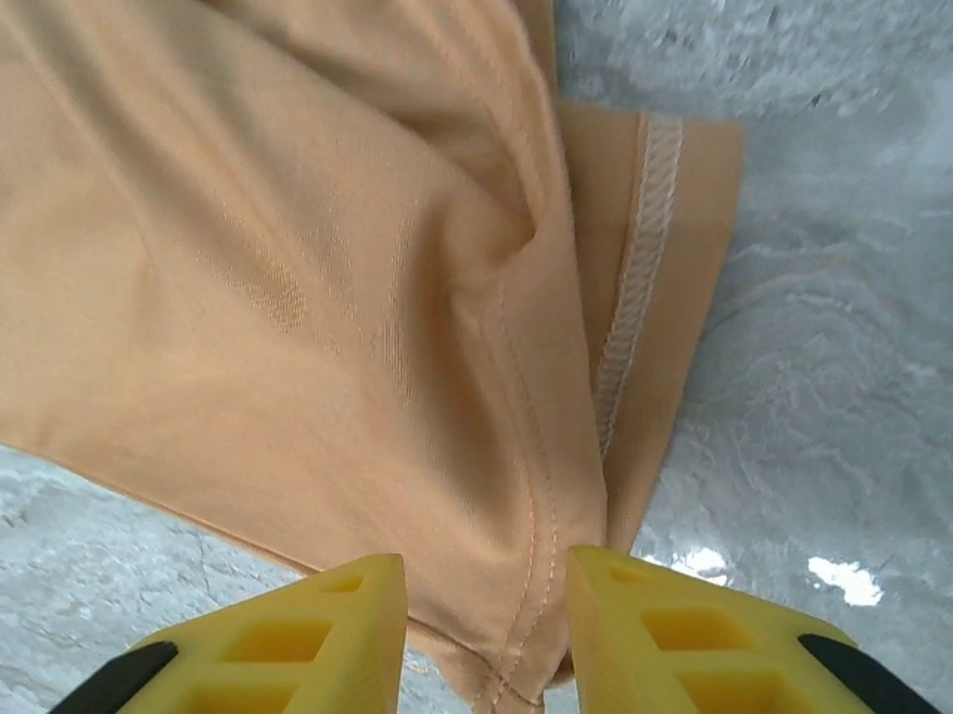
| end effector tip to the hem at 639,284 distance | 0.065 metres |
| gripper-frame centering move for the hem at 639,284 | right 0.032 metres, up 0.035 metres |
